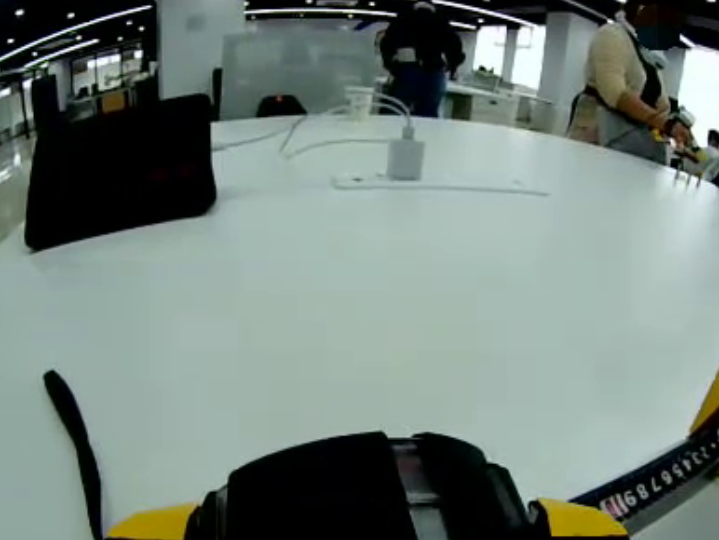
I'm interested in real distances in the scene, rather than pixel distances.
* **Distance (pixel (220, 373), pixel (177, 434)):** 1.8 inches
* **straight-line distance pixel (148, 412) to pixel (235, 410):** 1.9 inches
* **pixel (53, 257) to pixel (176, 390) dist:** 10.6 inches
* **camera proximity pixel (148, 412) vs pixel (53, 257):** pixel (148, 412)
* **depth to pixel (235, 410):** 7.1 inches
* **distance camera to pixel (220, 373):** 8.0 inches
